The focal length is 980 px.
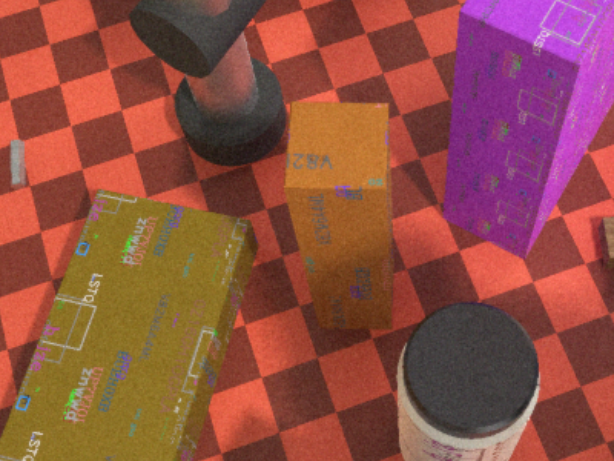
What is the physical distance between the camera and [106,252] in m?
0.59

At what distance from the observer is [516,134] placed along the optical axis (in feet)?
1.59

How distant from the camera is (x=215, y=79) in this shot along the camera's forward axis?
0.58m

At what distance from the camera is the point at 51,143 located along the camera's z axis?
67.1 centimetres

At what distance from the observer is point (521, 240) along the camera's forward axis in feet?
1.91

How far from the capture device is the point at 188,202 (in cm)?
64.3

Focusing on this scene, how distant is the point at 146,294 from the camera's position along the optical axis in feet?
1.89

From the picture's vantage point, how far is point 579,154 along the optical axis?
1.970 feet
